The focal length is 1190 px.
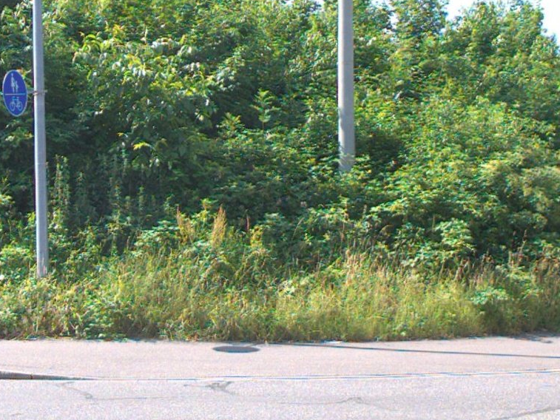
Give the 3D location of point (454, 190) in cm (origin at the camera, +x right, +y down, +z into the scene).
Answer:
(277, -30, 1967)

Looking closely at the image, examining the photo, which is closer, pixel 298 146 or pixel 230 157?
pixel 230 157

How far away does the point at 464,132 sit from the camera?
811 inches

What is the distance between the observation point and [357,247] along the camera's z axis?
1805 centimetres

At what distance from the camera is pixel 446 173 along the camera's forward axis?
19677 millimetres

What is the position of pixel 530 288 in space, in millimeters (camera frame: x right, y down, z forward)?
(3763, 1136, 18742)

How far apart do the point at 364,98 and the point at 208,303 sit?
357 inches

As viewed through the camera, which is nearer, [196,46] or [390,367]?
[390,367]

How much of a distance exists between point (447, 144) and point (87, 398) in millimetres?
10428

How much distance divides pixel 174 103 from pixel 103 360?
602 cm

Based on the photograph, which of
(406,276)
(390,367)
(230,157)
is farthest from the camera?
(230,157)

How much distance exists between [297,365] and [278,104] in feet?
39.8

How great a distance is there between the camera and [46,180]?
17714mm

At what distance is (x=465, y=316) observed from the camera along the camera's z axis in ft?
57.4

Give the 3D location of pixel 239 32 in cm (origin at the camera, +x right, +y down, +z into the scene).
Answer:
(-86, -358, 2533)

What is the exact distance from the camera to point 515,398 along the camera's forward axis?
451 inches

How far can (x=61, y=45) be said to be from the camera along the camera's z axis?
22711mm

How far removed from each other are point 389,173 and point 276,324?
3.84 m

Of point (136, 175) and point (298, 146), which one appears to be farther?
point (298, 146)

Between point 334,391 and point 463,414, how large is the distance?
190cm

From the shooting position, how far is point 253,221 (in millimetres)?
18486

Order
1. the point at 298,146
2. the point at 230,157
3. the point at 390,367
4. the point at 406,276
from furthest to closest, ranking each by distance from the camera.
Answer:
the point at 298,146, the point at 230,157, the point at 406,276, the point at 390,367

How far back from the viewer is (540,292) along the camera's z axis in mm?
18495
